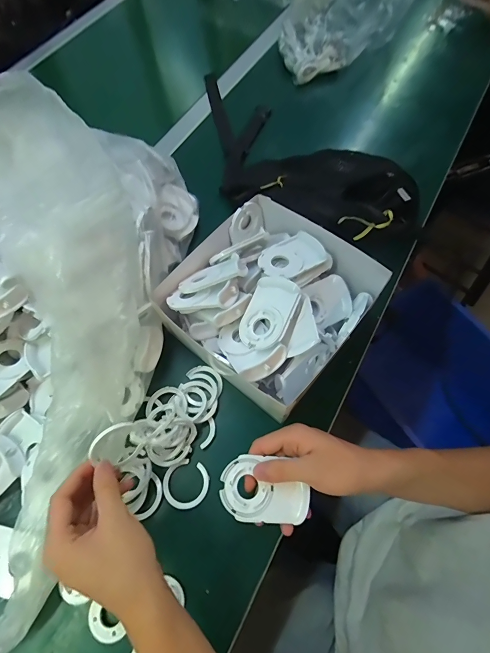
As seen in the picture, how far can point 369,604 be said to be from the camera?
0.399m

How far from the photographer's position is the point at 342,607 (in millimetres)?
451

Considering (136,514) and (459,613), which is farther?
(136,514)

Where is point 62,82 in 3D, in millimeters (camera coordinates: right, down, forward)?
(-946, -1261, 1745)

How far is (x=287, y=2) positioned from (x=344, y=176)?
0.593 metres

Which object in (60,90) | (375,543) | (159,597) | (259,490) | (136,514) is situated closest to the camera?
(159,597)

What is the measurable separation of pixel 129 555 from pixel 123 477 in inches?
4.80

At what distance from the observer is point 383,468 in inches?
12.18

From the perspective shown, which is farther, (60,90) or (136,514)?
(60,90)

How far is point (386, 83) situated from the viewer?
69.3cm

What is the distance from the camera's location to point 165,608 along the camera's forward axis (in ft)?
0.877

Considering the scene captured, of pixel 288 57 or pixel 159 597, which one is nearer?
pixel 159 597

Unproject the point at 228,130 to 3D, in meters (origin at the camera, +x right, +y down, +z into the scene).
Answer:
(-0.031, -0.362, 0.623)

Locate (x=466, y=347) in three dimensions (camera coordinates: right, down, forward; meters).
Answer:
(0.725, 0.068, 1.107)

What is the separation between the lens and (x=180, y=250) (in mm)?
502

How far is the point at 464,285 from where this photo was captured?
1.316 metres

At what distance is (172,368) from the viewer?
0.558 meters

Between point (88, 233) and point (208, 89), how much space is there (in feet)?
1.744

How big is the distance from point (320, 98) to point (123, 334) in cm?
68.0

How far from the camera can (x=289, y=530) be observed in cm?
31.6

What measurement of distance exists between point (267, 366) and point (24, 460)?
11.87 inches

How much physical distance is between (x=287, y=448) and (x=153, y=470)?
0.530ft

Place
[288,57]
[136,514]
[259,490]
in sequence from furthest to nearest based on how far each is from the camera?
[288,57] > [136,514] > [259,490]
